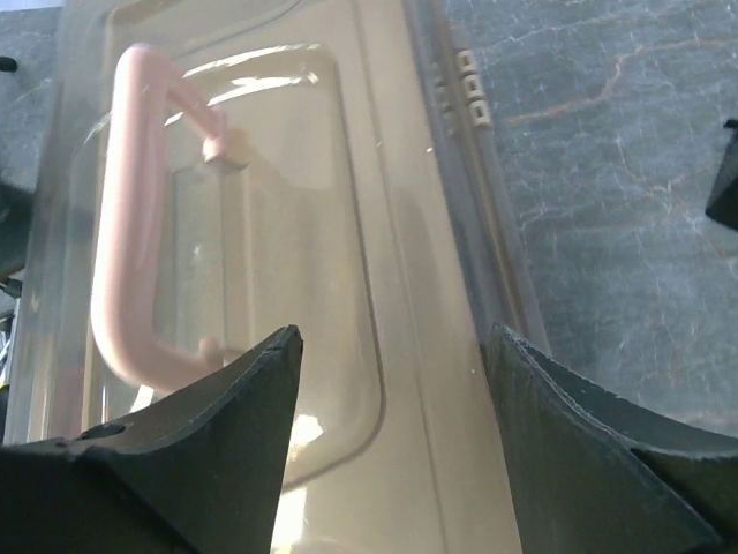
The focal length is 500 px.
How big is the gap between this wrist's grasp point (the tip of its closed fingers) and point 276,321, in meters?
0.07

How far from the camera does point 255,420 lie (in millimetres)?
103

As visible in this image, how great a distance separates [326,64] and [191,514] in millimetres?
190

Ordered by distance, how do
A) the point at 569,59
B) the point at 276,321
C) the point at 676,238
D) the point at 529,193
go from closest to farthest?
the point at 276,321 → the point at 676,238 → the point at 529,193 → the point at 569,59

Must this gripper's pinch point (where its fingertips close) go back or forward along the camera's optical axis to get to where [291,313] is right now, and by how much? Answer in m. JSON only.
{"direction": "forward", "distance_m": 0.047}

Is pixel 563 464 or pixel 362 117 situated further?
pixel 362 117

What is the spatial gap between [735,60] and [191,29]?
38.0 centimetres

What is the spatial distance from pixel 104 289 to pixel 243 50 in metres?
0.15

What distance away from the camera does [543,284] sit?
13.93 inches

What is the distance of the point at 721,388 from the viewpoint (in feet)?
0.97

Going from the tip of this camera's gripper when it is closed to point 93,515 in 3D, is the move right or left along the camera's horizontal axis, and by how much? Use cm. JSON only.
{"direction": "left", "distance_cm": 3.7}

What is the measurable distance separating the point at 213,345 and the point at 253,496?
0.347ft

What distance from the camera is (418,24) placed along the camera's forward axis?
20.1 cm

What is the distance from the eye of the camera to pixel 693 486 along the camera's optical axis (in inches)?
1.78

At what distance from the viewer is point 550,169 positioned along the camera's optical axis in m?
0.38

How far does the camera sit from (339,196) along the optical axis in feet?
0.66

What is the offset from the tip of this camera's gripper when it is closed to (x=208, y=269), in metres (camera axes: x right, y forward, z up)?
(-0.075, 0.066, 0.021)

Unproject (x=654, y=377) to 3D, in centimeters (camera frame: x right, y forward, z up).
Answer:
(18.5, 31.0, -6.5)

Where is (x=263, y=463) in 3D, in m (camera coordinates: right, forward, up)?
(-0.023, 0.108, -0.040)

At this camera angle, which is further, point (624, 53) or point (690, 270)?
point (624, 53)

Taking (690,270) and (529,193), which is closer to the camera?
(690,270)

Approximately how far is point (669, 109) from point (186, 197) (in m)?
0.35

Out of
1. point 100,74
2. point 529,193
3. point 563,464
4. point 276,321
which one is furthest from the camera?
point 529,193

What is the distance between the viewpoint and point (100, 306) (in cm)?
13.8

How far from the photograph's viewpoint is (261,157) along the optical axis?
0.22 meters

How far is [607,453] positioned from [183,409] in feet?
0.22

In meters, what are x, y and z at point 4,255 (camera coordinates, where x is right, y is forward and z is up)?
(-0.195, 0.277, 0.011)
